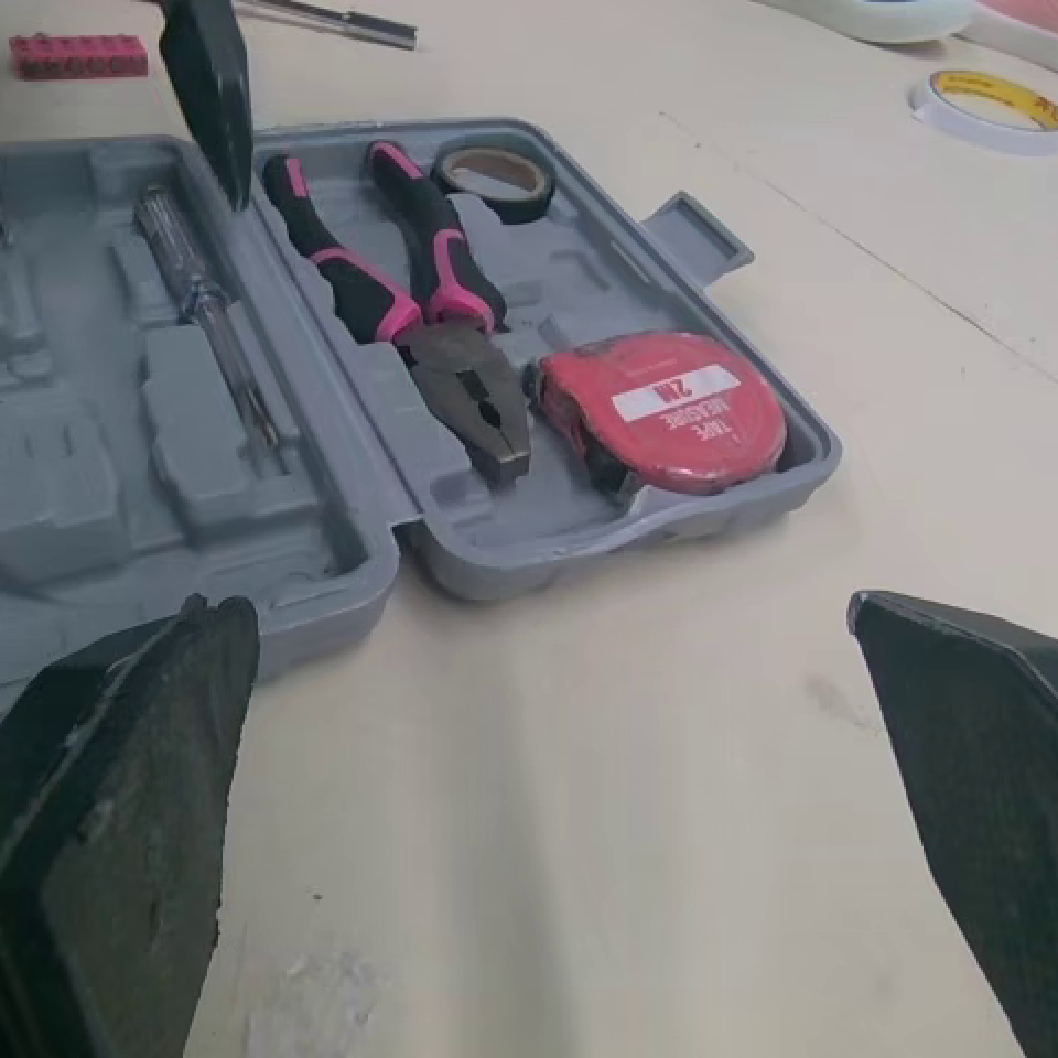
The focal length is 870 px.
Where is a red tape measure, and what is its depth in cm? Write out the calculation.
Pixel: (673, 413)
Opposite edges: (543, 413), (783, 413)
Size in the image = 783 − 543 = 240 px
Actual size ≈ 6.7 cm
Distance = focal length × actual size / size in the image = 870 × 6.7 / 240 = 24.3 cm
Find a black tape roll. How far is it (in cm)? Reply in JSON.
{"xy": [512, 181], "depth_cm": 32.7}
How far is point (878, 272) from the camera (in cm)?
35.5
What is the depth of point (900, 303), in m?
0.342
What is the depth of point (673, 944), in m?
0.170
